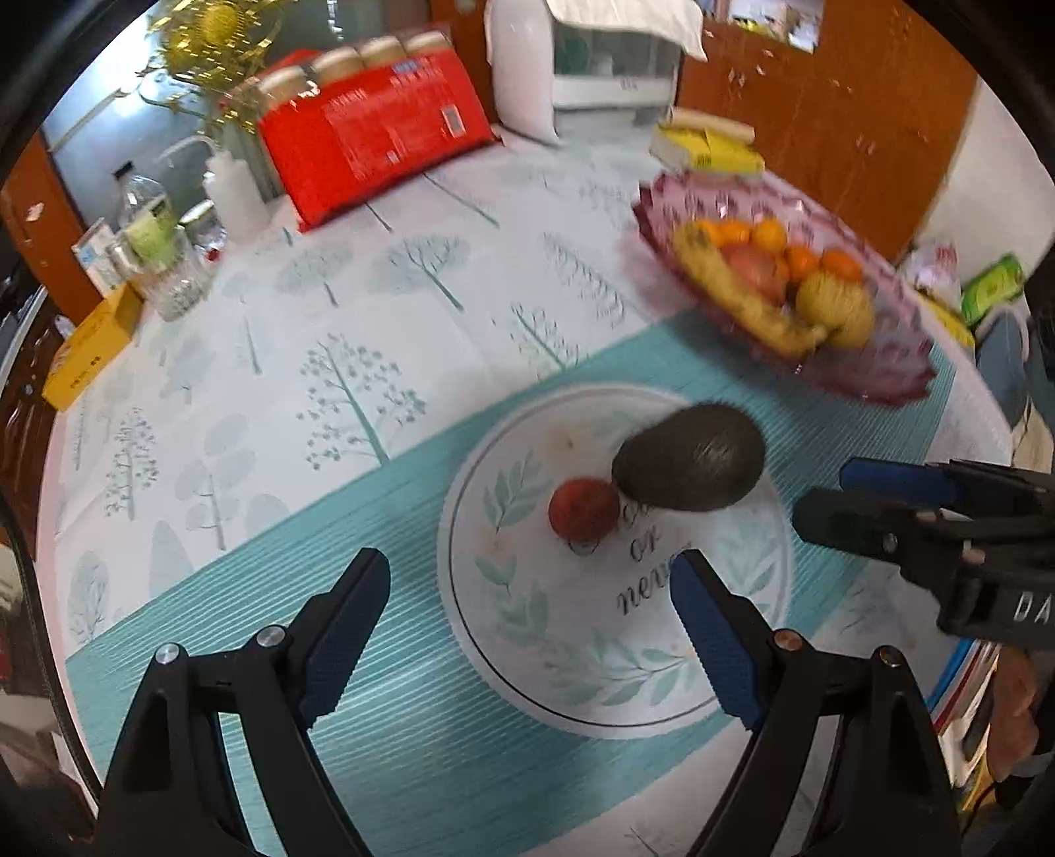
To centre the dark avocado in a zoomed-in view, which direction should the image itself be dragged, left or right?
Left
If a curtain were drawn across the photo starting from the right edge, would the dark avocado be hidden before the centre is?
Yes
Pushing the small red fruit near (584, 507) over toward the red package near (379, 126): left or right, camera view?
Left
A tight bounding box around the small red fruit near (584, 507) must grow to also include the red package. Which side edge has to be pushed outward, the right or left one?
Left
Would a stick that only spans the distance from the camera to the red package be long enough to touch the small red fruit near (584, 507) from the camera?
Yes
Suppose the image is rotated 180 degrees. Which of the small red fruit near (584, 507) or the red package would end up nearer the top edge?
The small red fruit
